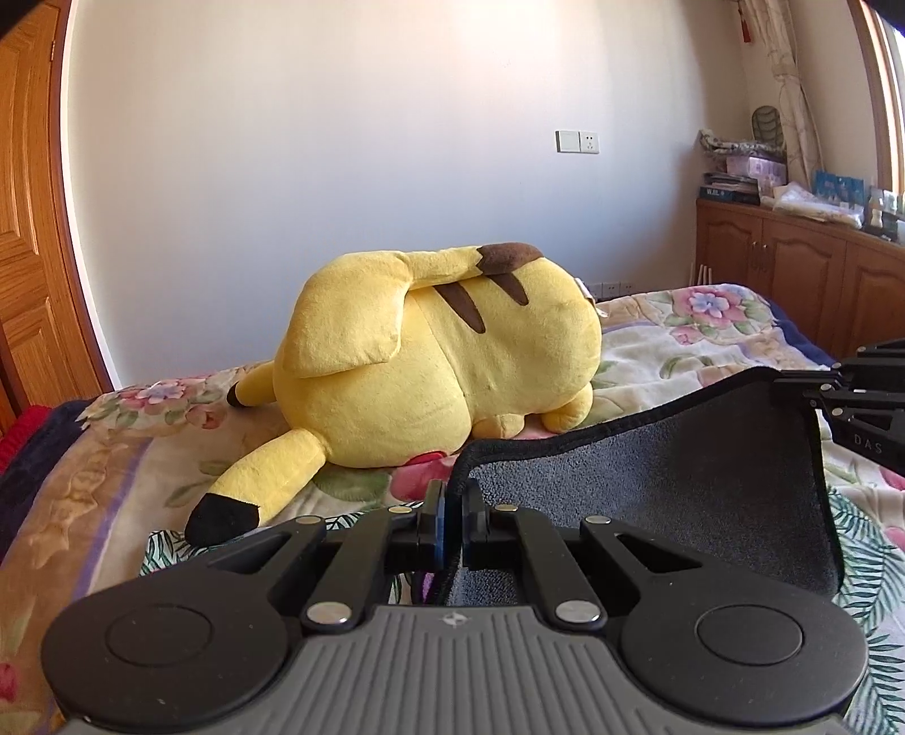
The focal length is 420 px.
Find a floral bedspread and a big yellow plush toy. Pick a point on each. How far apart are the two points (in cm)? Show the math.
Floral bedspread: at (155, 445), depth ≈ 47.1 cm
Big yellow plush toy: at (403, 355), depth ≈ 41.5 cm
Difference in the image plane ≈ 38.1 cm
Depth difference = 47.1 - 41.5 = 5.6 cm
Straight-line distance = √(difference in the image plane² + depth difference²) = √(38.1² + 5.6²) = 38.5 cm
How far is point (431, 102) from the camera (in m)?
1.150
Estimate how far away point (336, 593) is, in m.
0.064
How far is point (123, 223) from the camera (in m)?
1.067
